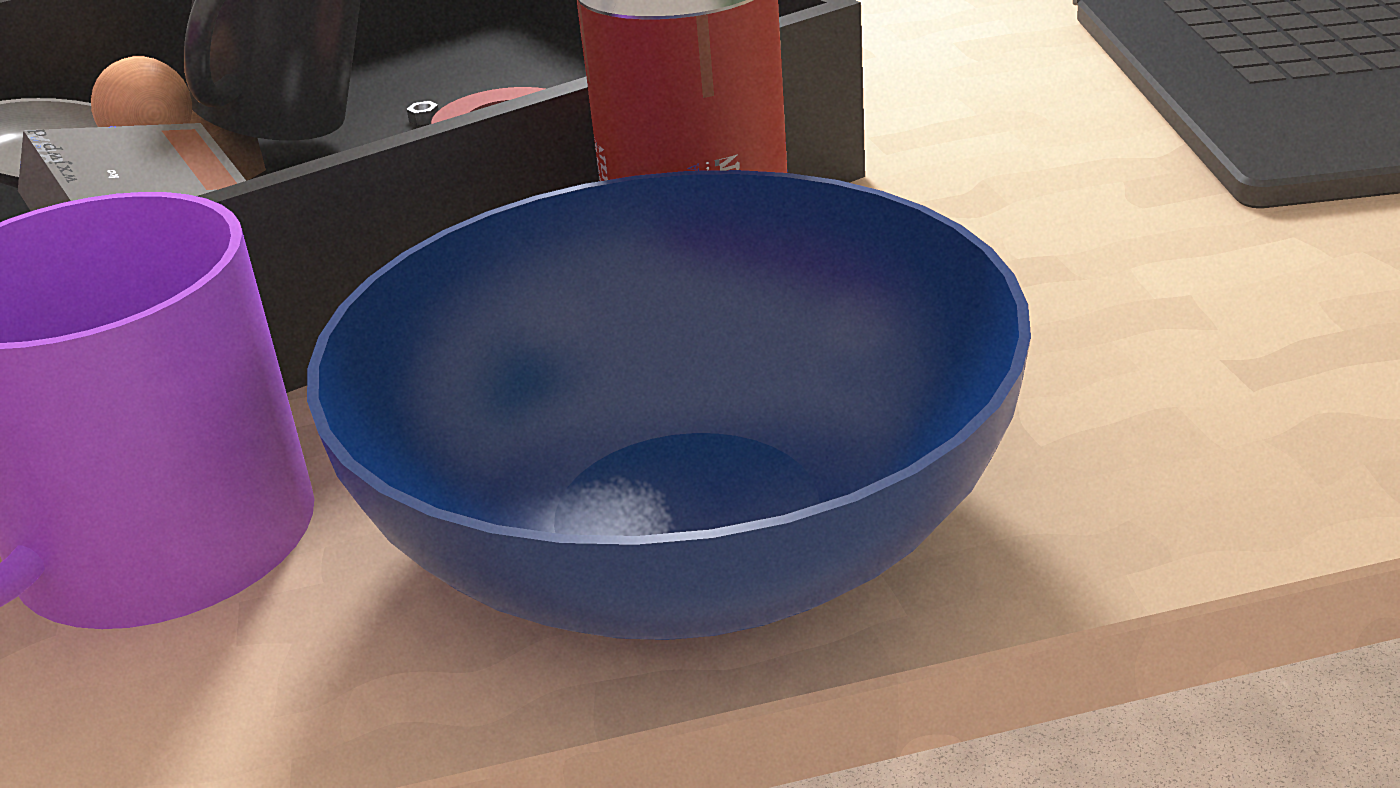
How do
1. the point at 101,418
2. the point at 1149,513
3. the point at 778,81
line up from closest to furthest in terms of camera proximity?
the point at 101,418, the point at 1149,513, the point at 778,81

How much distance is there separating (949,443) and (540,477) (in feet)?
0.502

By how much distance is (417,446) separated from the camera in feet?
1.449

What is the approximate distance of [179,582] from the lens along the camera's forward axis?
1.382ft

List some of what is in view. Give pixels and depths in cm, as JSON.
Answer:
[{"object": "ball", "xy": [140, 94], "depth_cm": 61.3}, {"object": "nut", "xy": [422, 113], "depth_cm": 71.1}]

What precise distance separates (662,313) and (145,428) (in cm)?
17.1

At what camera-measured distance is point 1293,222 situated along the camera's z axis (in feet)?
1.869

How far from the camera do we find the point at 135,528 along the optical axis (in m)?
0.408

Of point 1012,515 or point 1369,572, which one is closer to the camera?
point 1369,572

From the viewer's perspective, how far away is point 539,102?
532 mm

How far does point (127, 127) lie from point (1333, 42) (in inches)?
20.53

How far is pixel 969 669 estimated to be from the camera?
1.270ft

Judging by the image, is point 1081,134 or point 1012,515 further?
point 1081,134

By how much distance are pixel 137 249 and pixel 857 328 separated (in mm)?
222

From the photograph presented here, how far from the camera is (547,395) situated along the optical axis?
1.577ft

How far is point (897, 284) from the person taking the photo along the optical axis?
1.528 ft

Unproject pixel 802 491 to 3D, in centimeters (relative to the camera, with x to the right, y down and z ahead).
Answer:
(3.0, 2.9, 44.6)

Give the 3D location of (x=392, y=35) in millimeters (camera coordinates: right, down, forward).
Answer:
(-163, -190, 802)
